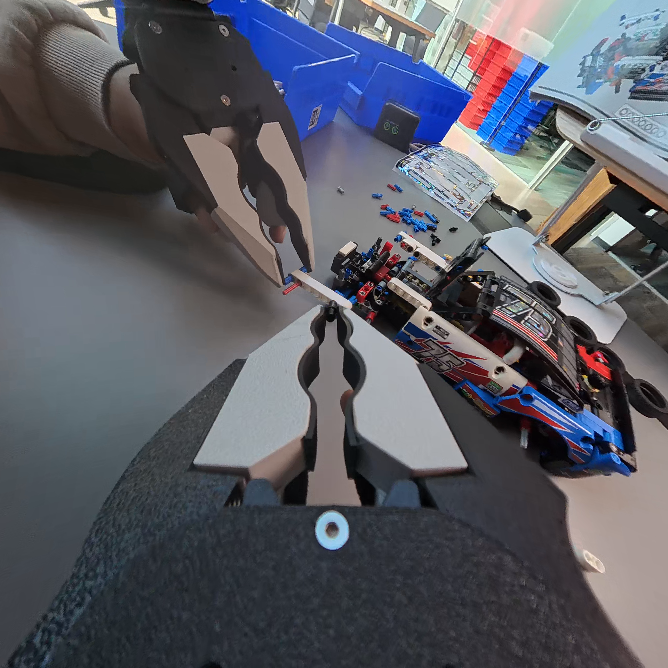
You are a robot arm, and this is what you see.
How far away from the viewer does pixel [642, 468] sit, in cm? about 26.1cm
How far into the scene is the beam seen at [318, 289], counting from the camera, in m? about 0.201m
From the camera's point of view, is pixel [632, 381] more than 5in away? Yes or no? yes
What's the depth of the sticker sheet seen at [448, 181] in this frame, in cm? about 50.4cm
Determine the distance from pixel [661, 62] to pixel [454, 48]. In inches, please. about 231.9in
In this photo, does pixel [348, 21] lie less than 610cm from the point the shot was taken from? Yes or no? yes
